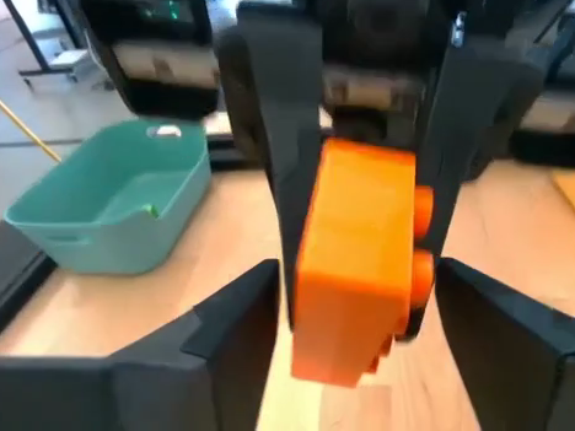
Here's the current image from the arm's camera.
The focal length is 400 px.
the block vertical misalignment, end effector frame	Up by 2.6 cm
